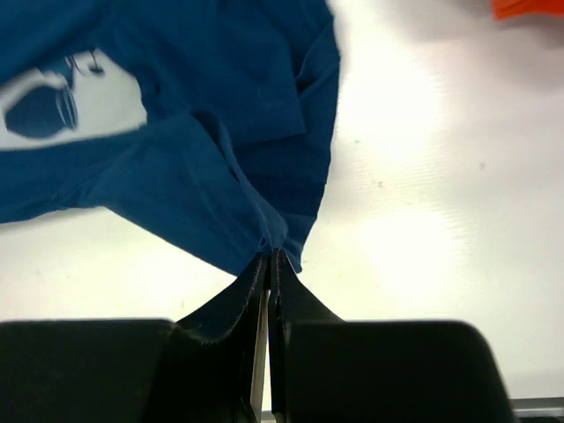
The picture puts point 57,51 at a depth of 31 centimeters.
The depth of point 181,270 is 36 centimeters.
Comparing how far point 316,80 and point 109,221 are from the camera, the farther is point 109,221.
Point 218,254 has a depth from the camera of 32 centimeters.
The camera is separated from point 131,283 by 37 centimeters.
